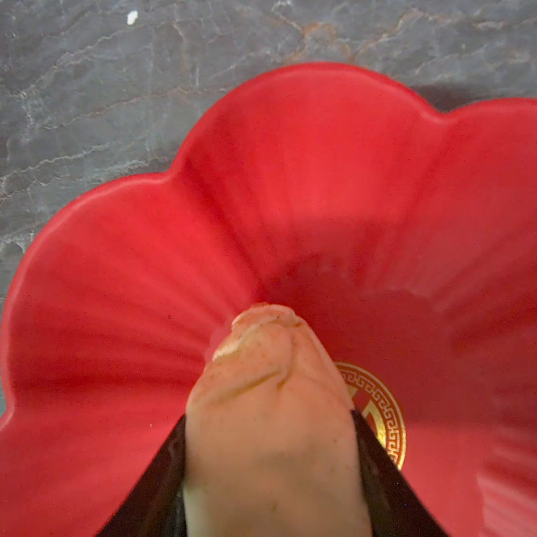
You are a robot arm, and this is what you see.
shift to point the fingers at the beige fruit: right by 0.1 inches, up by 0.9 inches
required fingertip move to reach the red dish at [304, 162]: right by 0.7 inches, up by 2.7 inches, forward by 2.1 inches
